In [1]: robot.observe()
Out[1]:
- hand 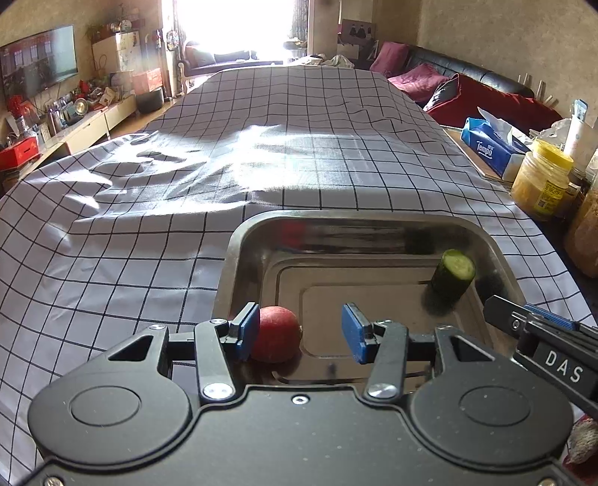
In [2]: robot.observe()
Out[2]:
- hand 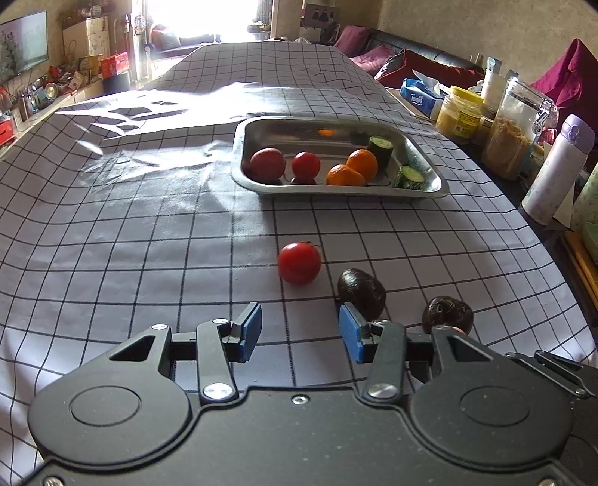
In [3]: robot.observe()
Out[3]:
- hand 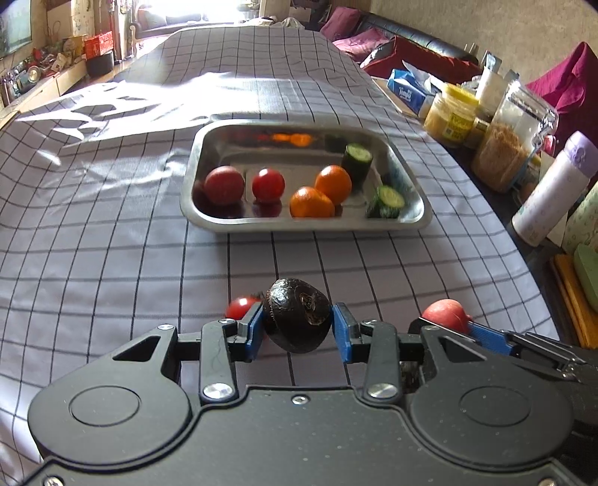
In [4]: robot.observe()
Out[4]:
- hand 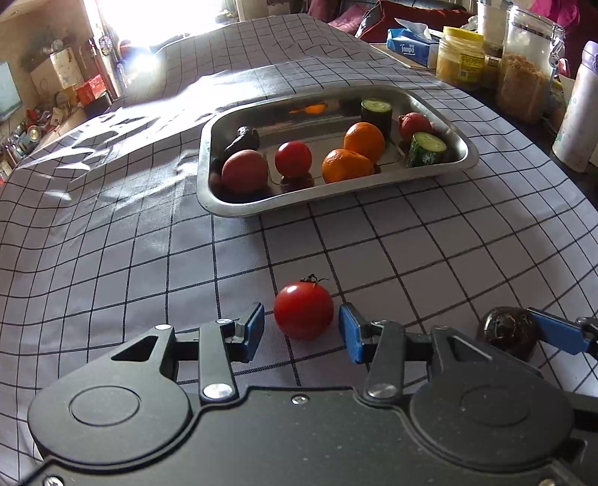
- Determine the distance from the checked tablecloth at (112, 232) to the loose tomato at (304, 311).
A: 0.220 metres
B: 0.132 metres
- A: 0.220 metres
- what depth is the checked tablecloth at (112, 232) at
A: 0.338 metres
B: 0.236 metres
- B: 0.236 metres
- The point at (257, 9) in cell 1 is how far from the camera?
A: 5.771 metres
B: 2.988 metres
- B: 2.988 metres
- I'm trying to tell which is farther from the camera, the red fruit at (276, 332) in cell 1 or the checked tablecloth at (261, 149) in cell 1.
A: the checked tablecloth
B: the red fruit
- A: the checked tablecloth
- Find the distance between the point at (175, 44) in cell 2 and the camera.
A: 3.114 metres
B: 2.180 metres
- A: 3.114 metres
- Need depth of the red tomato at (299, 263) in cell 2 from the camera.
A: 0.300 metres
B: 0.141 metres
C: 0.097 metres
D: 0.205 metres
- D: 0.205 metres
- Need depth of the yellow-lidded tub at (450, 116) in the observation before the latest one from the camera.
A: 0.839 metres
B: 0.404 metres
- B: 0.404 metres
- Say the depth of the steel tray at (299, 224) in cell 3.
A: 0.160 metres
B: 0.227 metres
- B: 0.227 metres
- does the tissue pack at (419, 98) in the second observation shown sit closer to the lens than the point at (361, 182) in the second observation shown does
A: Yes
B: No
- B: No
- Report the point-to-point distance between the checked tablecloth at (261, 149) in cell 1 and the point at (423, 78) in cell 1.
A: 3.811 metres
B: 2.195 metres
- B: 2.195 metres
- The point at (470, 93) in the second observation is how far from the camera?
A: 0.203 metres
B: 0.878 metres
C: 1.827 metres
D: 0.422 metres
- D: 0.422 metres
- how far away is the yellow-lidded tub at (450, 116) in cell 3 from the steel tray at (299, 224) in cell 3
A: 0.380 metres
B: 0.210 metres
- A: 0.380 metres
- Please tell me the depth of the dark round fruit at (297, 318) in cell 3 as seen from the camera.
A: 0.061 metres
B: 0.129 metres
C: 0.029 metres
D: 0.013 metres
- B: 0.129 metres
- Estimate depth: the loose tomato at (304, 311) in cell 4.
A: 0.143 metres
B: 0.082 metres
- A: 0.143 metres
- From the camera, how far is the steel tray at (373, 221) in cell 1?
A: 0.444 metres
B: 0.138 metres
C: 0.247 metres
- C: 0.247 metres
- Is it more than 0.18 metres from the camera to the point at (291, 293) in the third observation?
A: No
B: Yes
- A: No
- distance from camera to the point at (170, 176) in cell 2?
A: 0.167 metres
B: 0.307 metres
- B: 0.307 metres
